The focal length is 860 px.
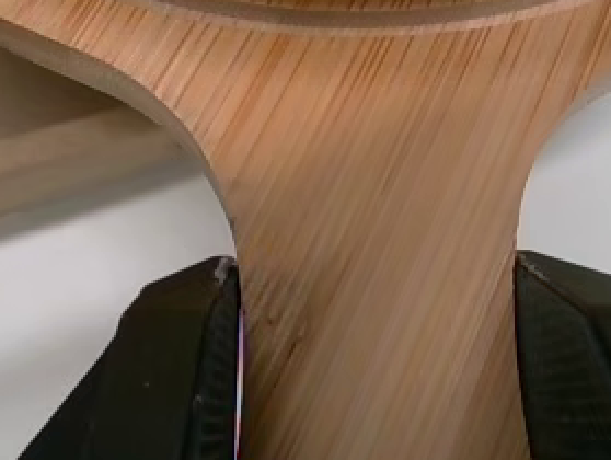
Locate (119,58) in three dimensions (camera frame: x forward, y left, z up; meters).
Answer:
(0.107, 0.023, 0.022)

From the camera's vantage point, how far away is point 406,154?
101 mm

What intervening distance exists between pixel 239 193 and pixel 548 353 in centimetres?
3.9

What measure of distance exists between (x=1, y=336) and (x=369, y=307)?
3.34 inches

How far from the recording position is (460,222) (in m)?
0.098

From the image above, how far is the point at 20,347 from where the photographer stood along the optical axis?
0.504ft

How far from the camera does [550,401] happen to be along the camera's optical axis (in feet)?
0.273

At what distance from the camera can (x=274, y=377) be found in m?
0.092

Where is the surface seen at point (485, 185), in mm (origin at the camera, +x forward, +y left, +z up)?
(99, -21, 5)

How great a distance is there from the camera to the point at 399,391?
9.2 cm

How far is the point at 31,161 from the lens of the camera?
14.1 centimetres

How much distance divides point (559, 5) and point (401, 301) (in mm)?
43

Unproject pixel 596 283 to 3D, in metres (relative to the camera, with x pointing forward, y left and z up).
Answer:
(0.085, -0.029, -0.005)

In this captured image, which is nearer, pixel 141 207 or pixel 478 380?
pixel 478 380

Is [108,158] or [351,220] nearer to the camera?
[351,220]

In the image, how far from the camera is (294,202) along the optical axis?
9.9 cm

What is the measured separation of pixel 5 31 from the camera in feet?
0.376

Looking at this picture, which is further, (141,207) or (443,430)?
(141,207)

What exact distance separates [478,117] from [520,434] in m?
0.037

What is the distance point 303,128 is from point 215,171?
0.038 ft
